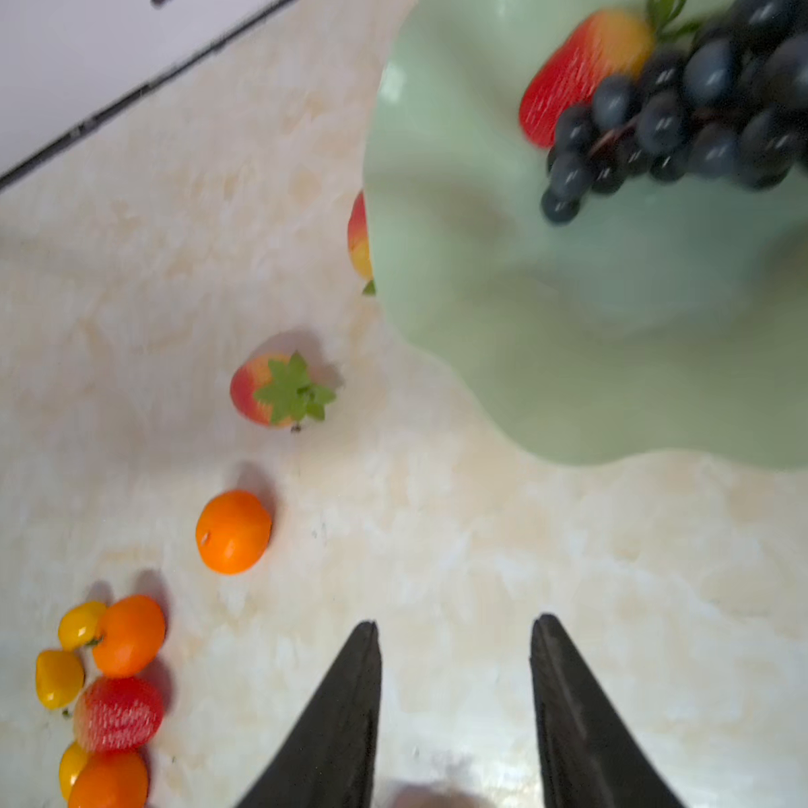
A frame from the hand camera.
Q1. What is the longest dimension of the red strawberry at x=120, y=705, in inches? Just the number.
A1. 2.1

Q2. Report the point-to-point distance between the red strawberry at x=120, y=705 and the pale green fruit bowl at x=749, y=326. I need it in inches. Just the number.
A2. 15.0

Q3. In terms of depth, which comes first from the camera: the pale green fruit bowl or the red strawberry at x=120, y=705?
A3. pale green fruit bowl

